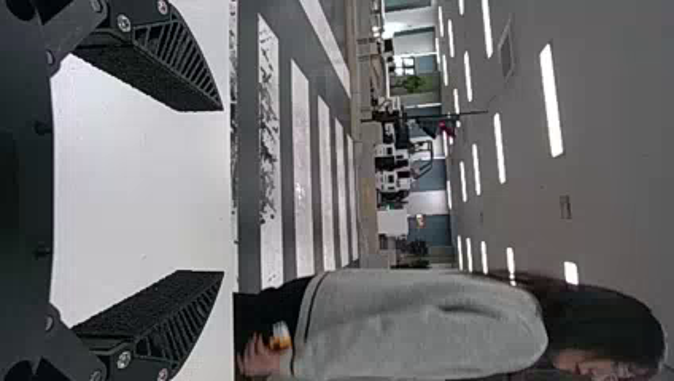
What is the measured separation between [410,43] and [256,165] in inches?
404.80

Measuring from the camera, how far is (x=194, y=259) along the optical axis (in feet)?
1.765

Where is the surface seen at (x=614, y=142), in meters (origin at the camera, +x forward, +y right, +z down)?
(2.738, 2.176, -0.377)

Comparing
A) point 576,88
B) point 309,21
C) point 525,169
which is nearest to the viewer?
point 576,88

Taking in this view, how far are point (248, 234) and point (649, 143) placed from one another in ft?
9.150

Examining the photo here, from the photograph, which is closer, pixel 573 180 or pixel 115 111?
pixel 115 111

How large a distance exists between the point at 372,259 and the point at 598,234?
13.624 feet

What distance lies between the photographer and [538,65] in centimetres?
422.1

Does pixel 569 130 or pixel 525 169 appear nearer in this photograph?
pixel 569 130

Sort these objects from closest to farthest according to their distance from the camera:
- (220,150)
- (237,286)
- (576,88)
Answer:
1. (220,150)
2. (237,286)
3. (576,88)

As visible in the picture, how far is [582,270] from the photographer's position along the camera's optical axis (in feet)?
11.116

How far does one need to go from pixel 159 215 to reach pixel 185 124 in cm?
15.3

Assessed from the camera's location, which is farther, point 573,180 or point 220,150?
point 573,180

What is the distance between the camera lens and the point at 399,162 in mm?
9938

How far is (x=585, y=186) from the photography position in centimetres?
324.0

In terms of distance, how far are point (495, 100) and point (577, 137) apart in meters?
3.282

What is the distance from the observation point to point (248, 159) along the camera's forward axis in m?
2.368

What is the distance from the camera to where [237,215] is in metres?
2.173

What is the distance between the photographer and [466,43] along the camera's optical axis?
867.0 cm

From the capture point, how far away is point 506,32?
17.285ft

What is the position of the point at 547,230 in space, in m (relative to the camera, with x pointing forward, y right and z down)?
(4.226, 2.527, 0.518)

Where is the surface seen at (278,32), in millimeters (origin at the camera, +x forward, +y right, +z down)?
(3112, -574, -1419)

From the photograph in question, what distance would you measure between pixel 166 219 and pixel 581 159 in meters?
3.813
